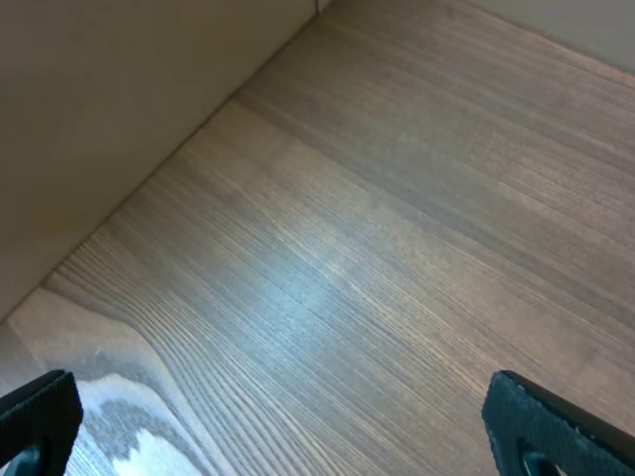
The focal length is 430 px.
Which is more close to camera, the spot at pixel [338, 247] or the spot at pixel [66, 390]? The spot at pixel [66, 390] is nearer.
From where this photo was taken, how far away is the spot at pixel [412, 33]? Estimated at 55.0 cm.
Length of the straight line joining the spot at pixel [340, 228] and the spot at pixel [454, 259]? Roughly 11.7 cm.
camera to the spot at pixel [323, 42] distance pls It's 56.3 cm away.
Please estimate how far the spot at pixel [412, 33] lies from the spot at pixel [66, 390]. Around 57.3 cm, point to point.
What's the camera depth reading for the spot at pixel [340, 228]? The camera is 45.8 cm from the spot at pixel [340, 228].
